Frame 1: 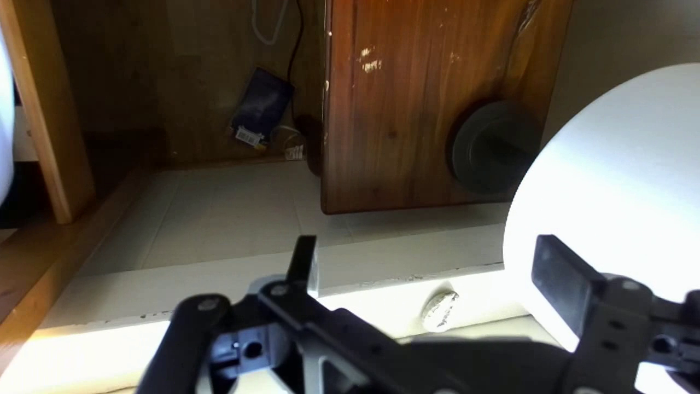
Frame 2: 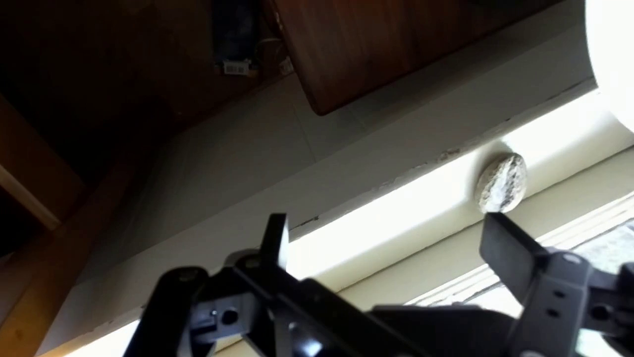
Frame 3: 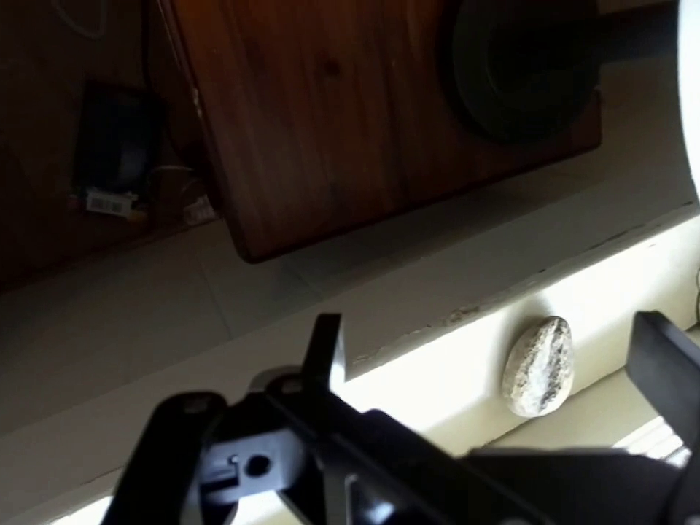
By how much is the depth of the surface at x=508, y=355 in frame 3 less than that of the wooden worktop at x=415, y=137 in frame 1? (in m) 0.327 m.
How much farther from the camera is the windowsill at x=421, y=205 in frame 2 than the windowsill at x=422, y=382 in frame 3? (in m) 0.049 m.
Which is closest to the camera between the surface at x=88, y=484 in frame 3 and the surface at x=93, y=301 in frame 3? The surface at x=88, y=484 in frame 3.
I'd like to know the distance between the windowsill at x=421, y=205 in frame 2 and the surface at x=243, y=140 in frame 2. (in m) 0.437 m.
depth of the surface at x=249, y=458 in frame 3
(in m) 0.114 m.
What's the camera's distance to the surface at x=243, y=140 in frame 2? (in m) 0.687 m.
